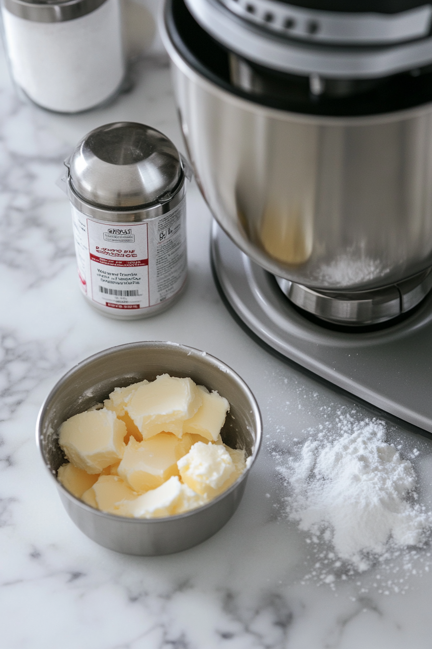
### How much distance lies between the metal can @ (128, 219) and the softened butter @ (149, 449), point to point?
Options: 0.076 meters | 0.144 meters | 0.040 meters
0.144 meters

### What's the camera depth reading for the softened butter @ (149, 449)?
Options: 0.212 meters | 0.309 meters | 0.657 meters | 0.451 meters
0.657 meters

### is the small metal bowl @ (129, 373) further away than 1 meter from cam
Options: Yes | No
No

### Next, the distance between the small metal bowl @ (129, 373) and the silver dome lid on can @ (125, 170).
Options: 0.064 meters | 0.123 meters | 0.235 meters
0.123 meters

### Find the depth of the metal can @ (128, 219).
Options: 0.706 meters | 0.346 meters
0.706 meters

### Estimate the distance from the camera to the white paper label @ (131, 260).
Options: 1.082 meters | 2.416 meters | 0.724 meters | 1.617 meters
0.724 meters

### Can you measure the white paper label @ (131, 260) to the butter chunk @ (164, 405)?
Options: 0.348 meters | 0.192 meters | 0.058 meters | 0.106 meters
0.106 meters

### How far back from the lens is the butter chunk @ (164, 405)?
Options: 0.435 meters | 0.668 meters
0.668 meters

